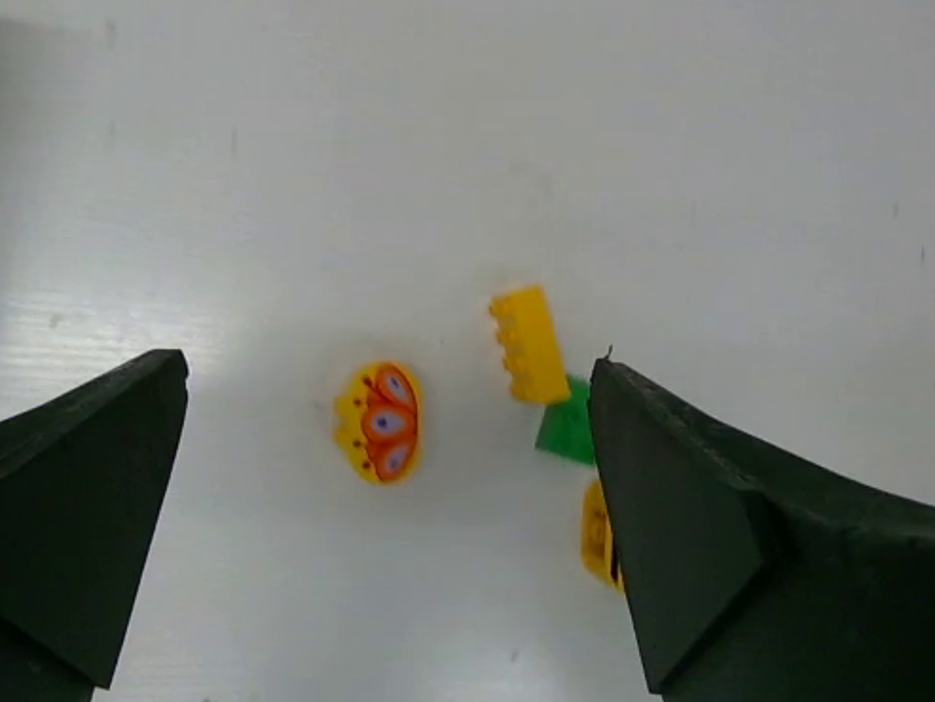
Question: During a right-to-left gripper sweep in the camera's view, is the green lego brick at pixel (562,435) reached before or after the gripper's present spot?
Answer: Before

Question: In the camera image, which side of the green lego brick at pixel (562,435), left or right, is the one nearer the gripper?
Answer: Left

